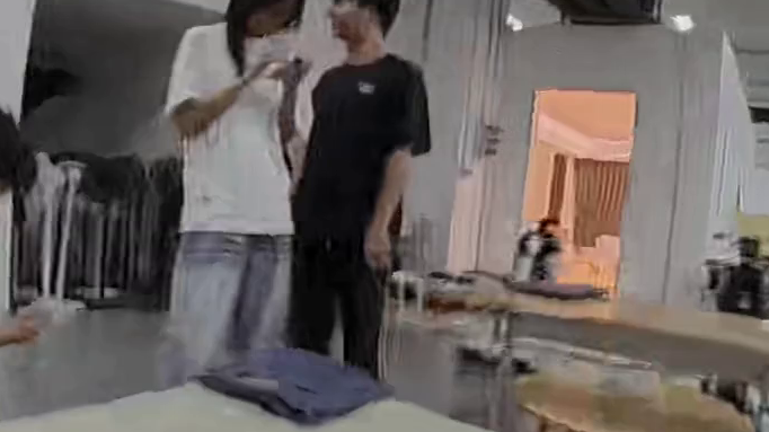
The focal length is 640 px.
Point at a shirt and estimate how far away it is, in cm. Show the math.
Pixel: (365, 109)
Opposite edges: (347, 242), (384, 57)
Span in the image = sqrt((384 - 347)^2 + (242 - 57)^2) = 189 px
Actual span ≈ 64.4 cm
Distance = focal length * actual span / span in the image = 640 * 64.4 / 189 = 218.1 cm
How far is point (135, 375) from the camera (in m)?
3.354
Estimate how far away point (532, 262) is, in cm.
371.9
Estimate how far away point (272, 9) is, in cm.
179.9
